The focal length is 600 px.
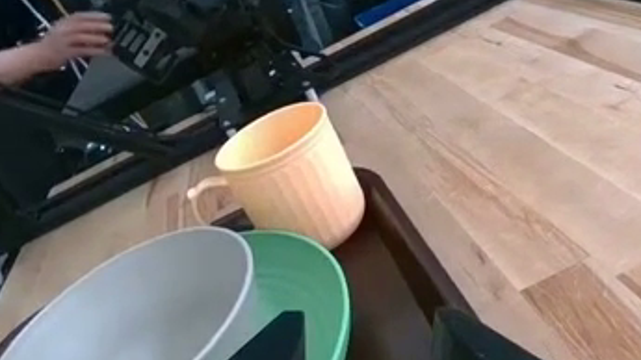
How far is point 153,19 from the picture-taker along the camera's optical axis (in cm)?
54.6

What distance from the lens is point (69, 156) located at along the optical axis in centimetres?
87.5

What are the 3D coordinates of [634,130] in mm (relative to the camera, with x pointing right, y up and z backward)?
(214, 33, -416)

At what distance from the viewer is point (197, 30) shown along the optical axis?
1.833 ft

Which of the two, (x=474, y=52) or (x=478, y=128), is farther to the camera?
(x=474, y=52)

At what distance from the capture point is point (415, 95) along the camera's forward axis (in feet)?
2.056

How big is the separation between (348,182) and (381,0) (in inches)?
122.43

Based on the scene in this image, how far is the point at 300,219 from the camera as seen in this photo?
0.407m

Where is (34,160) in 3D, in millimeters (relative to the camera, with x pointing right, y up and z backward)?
(-390, 26, -810)

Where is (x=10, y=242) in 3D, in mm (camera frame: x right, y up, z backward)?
(-393, -79, -744)

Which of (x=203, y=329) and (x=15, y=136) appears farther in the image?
(x=15, y=136)

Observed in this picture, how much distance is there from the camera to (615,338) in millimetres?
282

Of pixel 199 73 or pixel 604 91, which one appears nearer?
pixel 604 91

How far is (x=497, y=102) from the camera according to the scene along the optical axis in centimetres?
53.4

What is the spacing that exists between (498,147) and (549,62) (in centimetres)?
14.1

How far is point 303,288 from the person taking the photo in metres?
0.374

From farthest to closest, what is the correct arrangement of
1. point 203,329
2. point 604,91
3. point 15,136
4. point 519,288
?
point 15,136, point 604,91, point 203,329, point 519,288

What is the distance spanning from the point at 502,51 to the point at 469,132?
161 millimetres

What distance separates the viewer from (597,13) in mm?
607

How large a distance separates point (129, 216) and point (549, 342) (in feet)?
1.641

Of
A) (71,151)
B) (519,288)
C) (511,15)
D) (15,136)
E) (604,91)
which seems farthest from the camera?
(71,151)

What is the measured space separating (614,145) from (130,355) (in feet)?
1.161

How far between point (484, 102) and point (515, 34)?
5.78 inches
